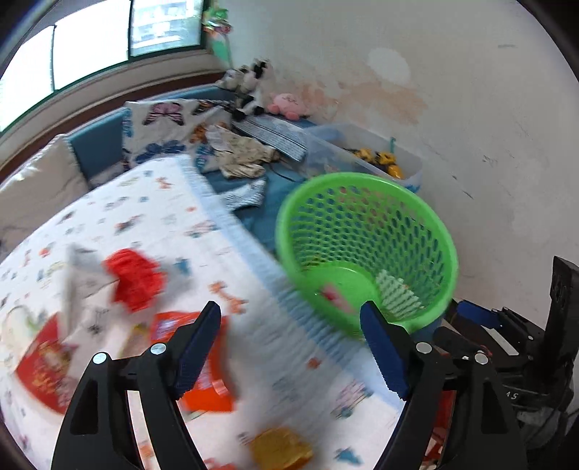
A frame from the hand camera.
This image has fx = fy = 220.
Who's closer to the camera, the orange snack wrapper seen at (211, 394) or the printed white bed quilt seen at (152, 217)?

the orange snack wrapper

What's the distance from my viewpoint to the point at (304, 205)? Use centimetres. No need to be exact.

34 cm

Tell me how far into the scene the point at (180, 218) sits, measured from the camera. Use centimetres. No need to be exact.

32 cm

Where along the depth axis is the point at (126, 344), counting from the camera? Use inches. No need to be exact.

6 in

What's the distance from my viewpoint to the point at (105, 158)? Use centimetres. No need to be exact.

77 cm

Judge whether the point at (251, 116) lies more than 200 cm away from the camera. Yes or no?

no

